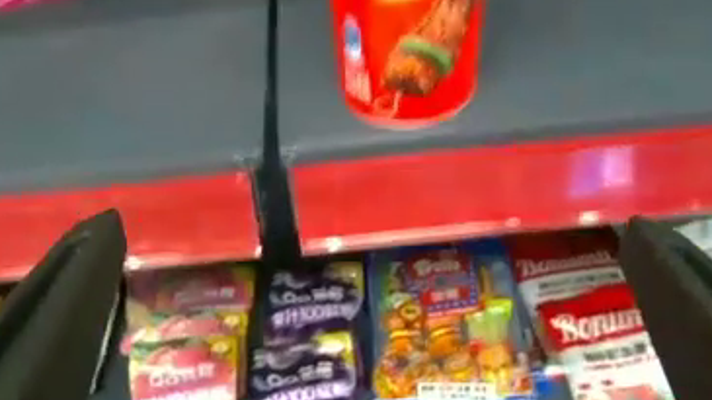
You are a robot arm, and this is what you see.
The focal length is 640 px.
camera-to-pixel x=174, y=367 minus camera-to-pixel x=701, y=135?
Around 14.3 in.
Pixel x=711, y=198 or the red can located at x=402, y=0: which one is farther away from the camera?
Pixel x=711, y=198.
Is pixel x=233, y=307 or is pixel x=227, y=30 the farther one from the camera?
Pixel x=233, y=307.
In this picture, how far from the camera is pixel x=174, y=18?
Around 15.2 in.
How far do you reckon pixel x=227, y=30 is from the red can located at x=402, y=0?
Around 6.0 in.
